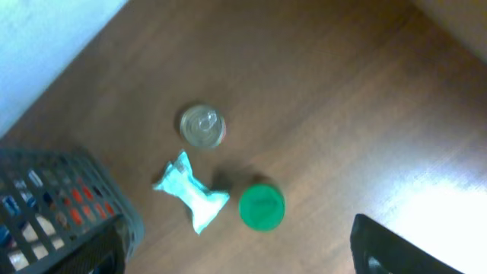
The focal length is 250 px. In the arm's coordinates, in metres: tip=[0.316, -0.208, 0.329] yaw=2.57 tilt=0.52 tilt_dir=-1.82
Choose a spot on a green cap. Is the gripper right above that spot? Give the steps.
Green cap: pixel (261, 204)
Going straight down, the gripper lands at: (276, 168)
Error right in the image ~ -0.018 m
Error up in the image ~ -0.045 m
Image right, in the arm's axes = (cos(yaw), sin(yaw)) = (cos(2.57), sin(2.57)) = (-0.841, 0.541)
Image up, in the arm's axes = (-sin(yaw), cos(yaw)) = (-0.541, -0.841)
Move = error right * image right + error up * image up = -0.018 * (-0.841, 0.541) + (-0.045) * (-0.541, -0.841) = (0.039, 0.028) m
New position = tip + move = (0.316, -0.208) + (0.039, 0.028) = (0.355, -0.180) m
Length of the move = sqrt(0.039**2 + 0.028**2) = 0.048 m
Lined up (within 0.02 m)? 0.048 >= 0.02, so no
